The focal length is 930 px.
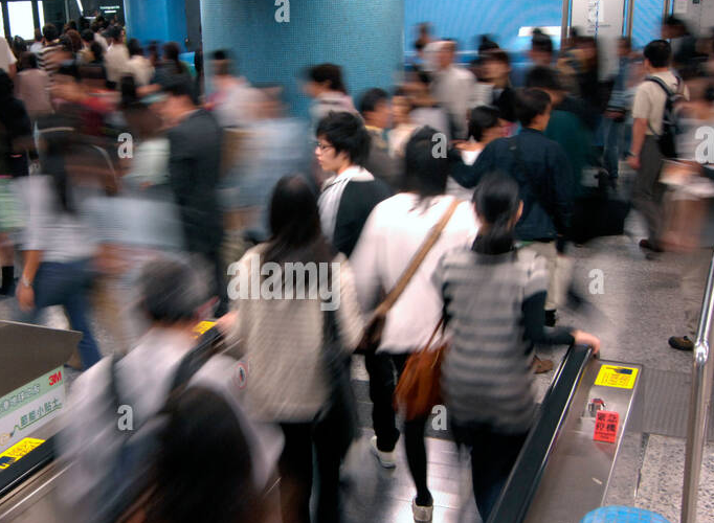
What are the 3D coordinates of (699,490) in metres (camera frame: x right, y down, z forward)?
(1.57, 1.05, 4.32)

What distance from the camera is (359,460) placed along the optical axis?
4605mm

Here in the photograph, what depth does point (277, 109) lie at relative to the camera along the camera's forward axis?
640cm

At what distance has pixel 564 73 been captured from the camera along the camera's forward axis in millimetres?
8068

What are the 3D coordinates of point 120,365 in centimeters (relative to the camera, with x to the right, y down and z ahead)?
(-65, 29, 250)

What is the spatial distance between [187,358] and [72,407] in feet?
1.53

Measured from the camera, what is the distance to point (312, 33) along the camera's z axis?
10.1m

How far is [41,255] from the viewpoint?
4.94 metres

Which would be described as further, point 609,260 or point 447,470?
point 609,260

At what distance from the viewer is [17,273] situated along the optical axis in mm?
7608

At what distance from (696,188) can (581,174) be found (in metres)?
1.16

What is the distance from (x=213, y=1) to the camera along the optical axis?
1044 cm

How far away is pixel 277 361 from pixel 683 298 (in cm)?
410

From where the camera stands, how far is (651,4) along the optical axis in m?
17.6

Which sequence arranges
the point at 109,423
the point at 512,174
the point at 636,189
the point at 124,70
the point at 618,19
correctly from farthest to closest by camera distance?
the point at 618,19 → the point at 124,70 → the point at 636,189 → the point at 512,174 → the point at 109,423

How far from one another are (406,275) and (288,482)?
0.91 m

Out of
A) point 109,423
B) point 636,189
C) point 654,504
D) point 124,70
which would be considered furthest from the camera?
point 124,70

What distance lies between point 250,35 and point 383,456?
6.73 m

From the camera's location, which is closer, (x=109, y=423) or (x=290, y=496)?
(x=109, y=423)

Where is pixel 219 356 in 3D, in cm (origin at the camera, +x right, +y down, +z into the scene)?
(-42, 29, 275)

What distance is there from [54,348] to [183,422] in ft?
8.50

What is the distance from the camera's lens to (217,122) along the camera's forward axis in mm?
5672

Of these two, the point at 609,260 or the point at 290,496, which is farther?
the point at 609,260
